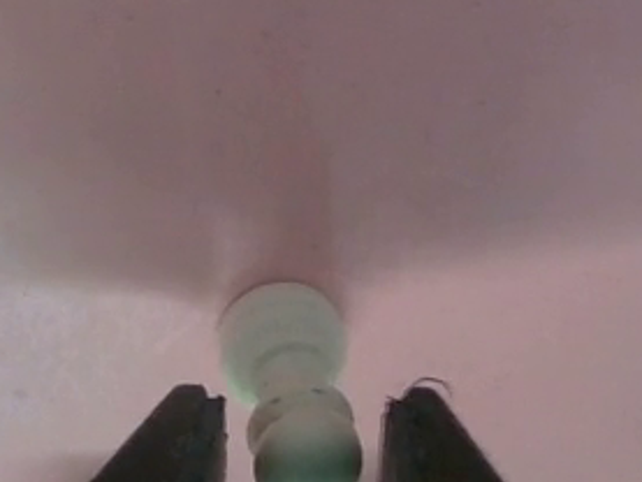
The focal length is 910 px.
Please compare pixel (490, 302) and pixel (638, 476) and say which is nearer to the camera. pixel (490, 302)
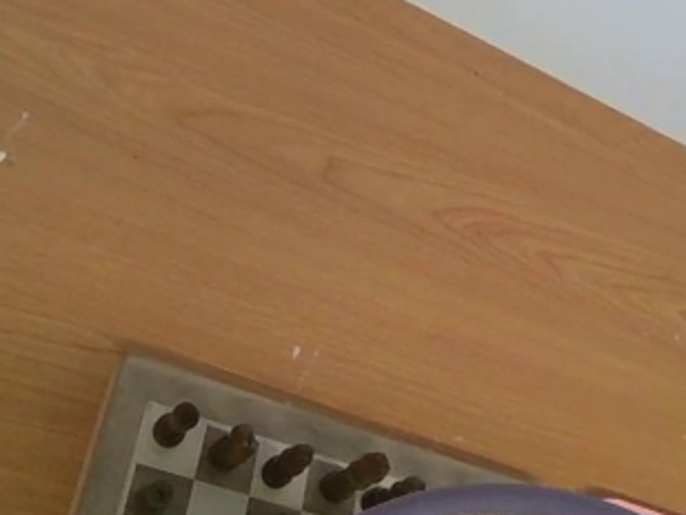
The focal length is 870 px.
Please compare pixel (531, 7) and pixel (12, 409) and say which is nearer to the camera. pixel (12, 409)
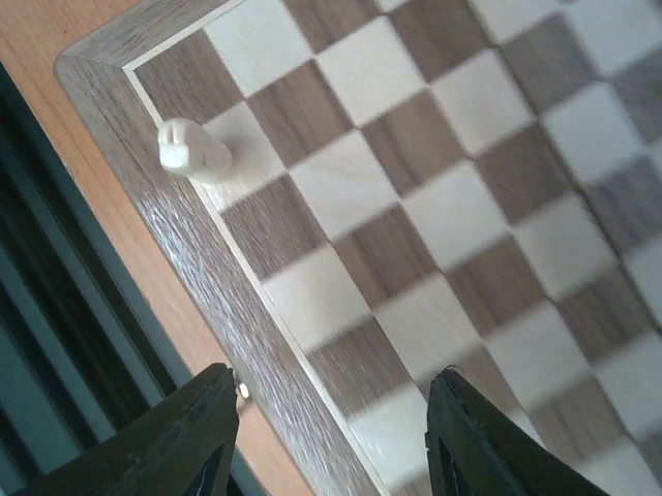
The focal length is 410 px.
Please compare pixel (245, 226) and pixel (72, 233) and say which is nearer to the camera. pixel (245, 226)
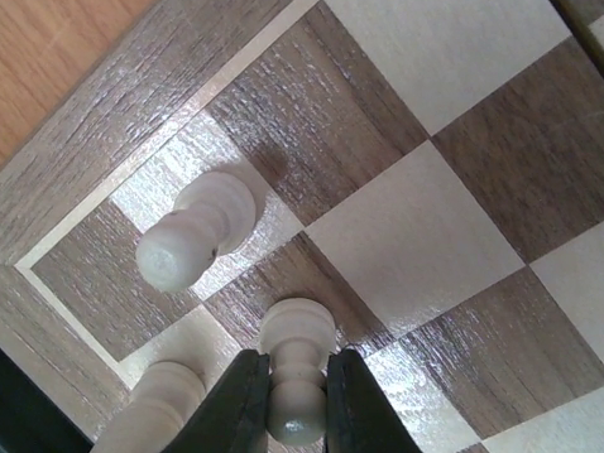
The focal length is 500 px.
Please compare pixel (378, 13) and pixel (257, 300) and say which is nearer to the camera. pixel (378, 13)
